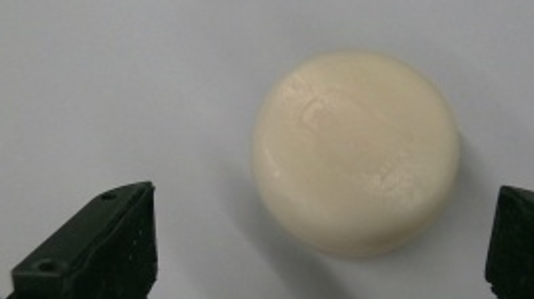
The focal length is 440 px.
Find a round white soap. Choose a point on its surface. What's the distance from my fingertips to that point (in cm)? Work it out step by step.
Where the fingertips would meet: at (312, 207), depth ≈ 11.2 cm
Round white soap: at (359, 142), depth ≈ 13.1 cm
Forward = object depth − fingertip depth = 13.1 − 11.2 = 1.9 cm
Right of the fingertips ≈ 1.5 cm
Down from the fingertips ≈ -1.8 cm
Total distance = √(forward² + right² + down²) = √(1.9² + 1.5² + (-1.8)²) = 3.0 cm
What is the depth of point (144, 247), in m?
0.09
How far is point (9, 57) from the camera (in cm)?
18.2
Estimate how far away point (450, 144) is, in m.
0.13
